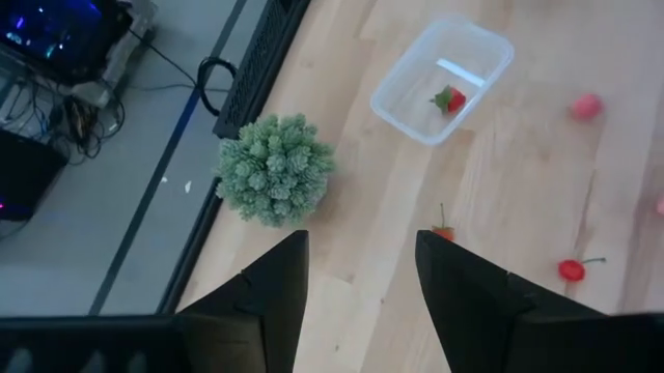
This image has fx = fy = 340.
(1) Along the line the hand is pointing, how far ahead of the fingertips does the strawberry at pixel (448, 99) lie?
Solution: Approximately 0.370 m.
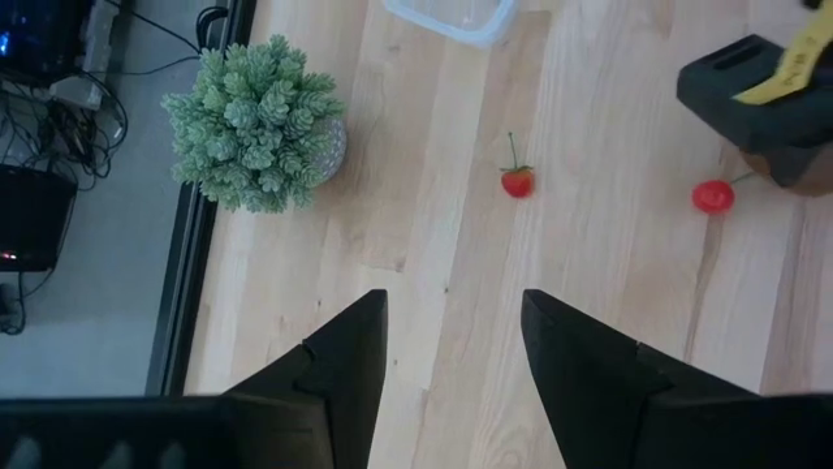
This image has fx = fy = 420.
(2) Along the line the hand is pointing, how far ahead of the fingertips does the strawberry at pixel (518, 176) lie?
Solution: Approximately 0.253 m.
